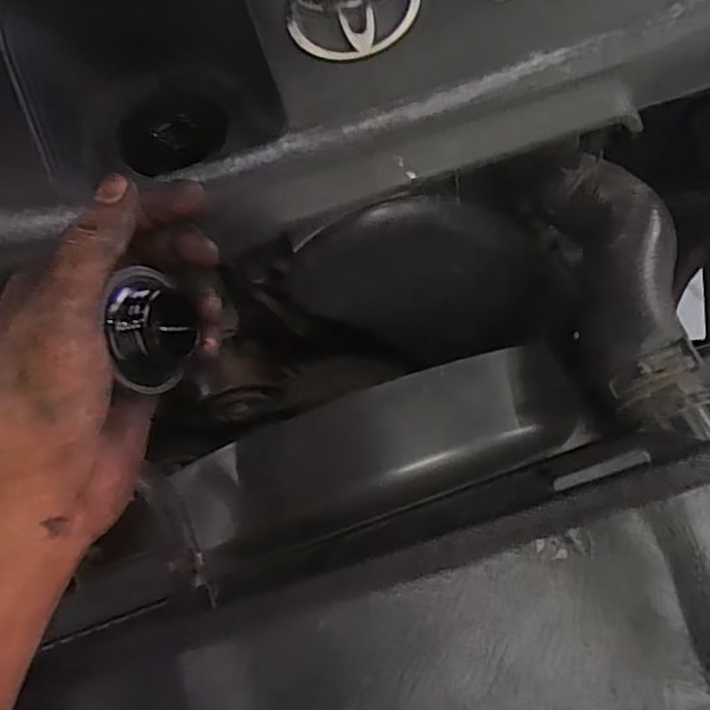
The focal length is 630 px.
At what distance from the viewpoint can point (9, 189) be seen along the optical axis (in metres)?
0.309

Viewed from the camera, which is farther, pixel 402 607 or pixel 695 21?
pixel 695 21

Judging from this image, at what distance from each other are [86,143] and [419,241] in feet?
0.645

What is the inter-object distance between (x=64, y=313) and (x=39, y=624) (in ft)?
0.408

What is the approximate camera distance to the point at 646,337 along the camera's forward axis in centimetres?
32.5

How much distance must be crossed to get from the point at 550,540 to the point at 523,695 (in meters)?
0.063

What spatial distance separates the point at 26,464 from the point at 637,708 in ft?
0.823

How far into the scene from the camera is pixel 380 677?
0.262m

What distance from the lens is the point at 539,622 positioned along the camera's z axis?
0.267 metres

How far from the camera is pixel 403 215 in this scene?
0.377 metres

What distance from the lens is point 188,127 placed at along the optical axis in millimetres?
341

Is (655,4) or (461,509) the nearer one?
(461,509)

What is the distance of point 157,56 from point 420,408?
0.237 m

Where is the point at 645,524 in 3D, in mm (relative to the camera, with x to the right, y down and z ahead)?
(123, 72, 269)

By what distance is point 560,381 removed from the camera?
1.230 ft

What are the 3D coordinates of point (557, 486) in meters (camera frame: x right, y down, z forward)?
(0.096, 0.062, 0.300)

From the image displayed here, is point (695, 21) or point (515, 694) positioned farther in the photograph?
point (695, 21)

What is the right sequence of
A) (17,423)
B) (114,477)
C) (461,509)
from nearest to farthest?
1. (17,423)
2. (114,477)
3. (461,509)

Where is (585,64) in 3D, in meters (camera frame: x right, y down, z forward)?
(0.124, -0.156, 0.340)

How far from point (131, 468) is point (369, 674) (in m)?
0.132

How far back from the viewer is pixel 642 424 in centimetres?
32.4

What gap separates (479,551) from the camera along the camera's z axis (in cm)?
27.5

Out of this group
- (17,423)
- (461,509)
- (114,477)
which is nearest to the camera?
(17,423)
